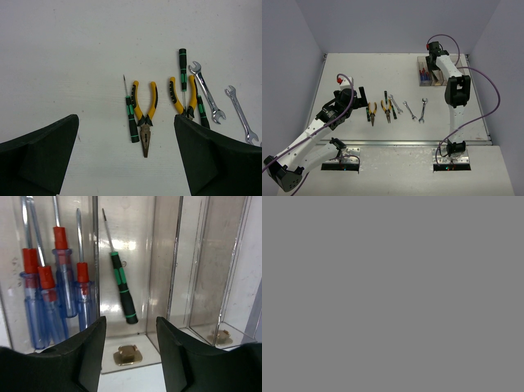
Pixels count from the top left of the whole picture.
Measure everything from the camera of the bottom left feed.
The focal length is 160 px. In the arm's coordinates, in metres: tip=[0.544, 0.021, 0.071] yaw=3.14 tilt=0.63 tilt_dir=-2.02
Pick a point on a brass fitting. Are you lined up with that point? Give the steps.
Brass fitting: pixel (128, 354)
Going straight down, the gripper lands at: (113, 296)
Gap right in the image ~ 0.008 m
Gap up in the image ~ -0.069 m
Image right, in the arm's axes = (cos(yaw), sin(yaw)) = (cos(3.14), sin(3.14)) = (-1.000, 0.002)
Image up, in the arm's axes = (-sin(yaw), cos(yaw)) = (-0.002, -1.000)
Move = gap right * image right + gap up * image up = 0.008 * (-1.000, 0.002) + (-0.069) * (-0.002, -1.000) = (-0.008, 0.069) m
New position = tip + move = (0.544, 0.021) + (-0.008, 0.069) = (0.536, 0.090) m
Distance to move = sqrt((-0.008)**2 + 0.069**2) = 0.069 m
Lined up (within 0.02 m)? 0.069 >= 0.02, so no
